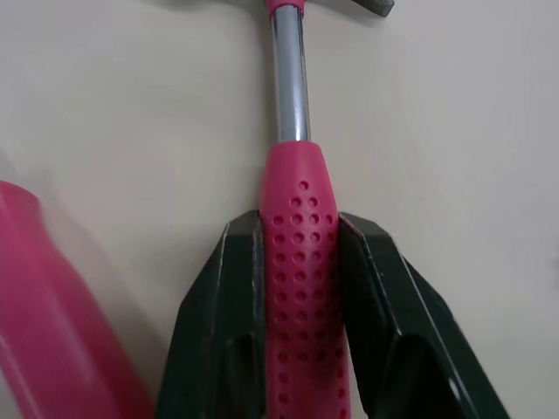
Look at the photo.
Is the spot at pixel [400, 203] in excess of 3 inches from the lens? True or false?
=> true
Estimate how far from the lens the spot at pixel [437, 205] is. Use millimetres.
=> Roughly 110 millimetres from the viewpoint.
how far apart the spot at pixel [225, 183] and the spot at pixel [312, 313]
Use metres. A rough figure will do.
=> Around 0.05 metres.
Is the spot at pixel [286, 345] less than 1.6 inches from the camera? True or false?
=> false
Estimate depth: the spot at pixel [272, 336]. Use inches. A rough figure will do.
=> Its depth is about 3 inches.
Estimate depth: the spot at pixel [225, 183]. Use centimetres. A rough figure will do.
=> It's 11 centimetres away.
